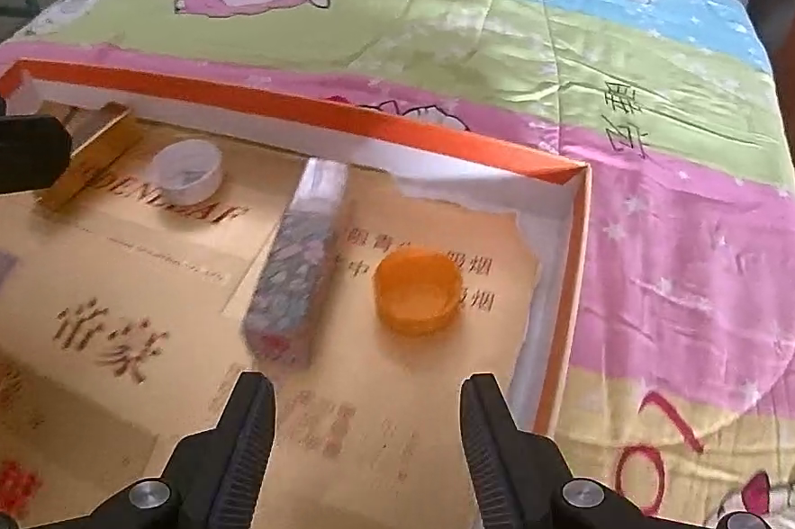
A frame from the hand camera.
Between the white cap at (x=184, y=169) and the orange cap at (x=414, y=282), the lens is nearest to the orange cap.
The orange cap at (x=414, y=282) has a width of 3 centimetres.
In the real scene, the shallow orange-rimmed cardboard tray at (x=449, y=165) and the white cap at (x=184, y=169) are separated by 11 centimetres, point to point.
